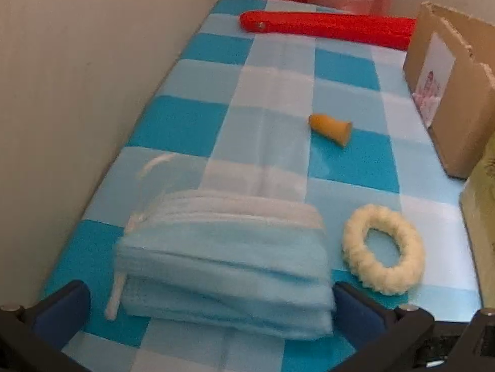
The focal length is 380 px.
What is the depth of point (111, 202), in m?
0.19
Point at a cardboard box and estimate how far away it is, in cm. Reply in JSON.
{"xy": [467, 71], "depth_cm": 17.3}
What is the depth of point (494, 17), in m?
0.79
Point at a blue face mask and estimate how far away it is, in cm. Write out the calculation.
Location: (245, 263)
Opposite edges: (117, 245), (330, 275)
Size in pixels = √((330 − 117)² + (275 − 245)²) = 215 px
Physical size ≈ 8.1 cm
Depth = focal length × physical size ÷ size in pixels = 380 × 8.1 ÷ 215 = 14.3 cm
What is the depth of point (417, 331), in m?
0.08
